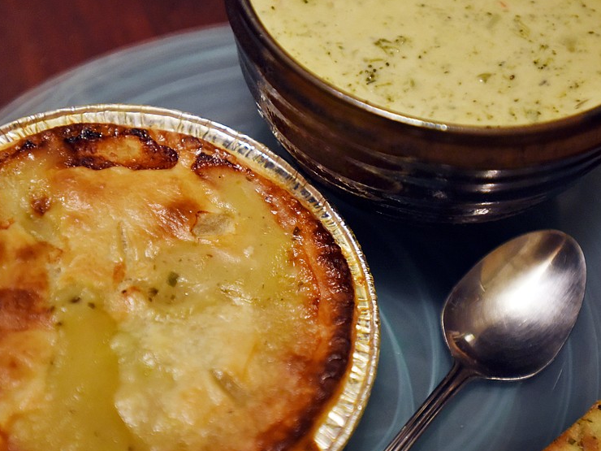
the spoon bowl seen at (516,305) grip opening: 0.034 m
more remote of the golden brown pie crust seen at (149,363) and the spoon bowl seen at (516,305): the spoon bowl
